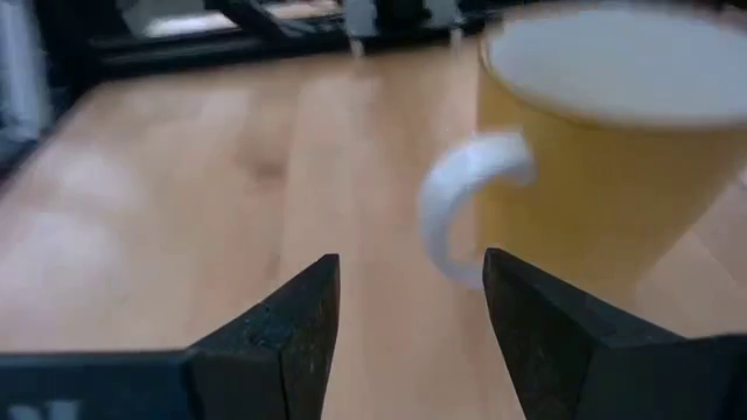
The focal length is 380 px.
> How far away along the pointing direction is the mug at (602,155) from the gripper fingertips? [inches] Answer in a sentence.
To be level with the mug at (602,155), the gripper must still advance 0.4 inches.
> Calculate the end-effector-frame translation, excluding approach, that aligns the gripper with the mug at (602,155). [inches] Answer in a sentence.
Pointing the fingers straight at the mug at (602,155) calls for a shift of 2.2 inches right and 1.3 inches up.
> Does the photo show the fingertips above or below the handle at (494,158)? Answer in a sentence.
The fingertips appear below the handle at (494,158) in the photo.
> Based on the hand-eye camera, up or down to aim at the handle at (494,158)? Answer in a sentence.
For pointing at the handle at (494,158), the required shift in the wrist image is up.
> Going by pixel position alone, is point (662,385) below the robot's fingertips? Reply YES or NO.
YES.
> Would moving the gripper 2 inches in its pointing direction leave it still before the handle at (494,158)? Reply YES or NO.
NO.
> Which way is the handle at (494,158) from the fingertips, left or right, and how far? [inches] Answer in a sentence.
With respect to the gripper tips, the lateral displacement of the handle at (494,158) is 1.1 inches right.
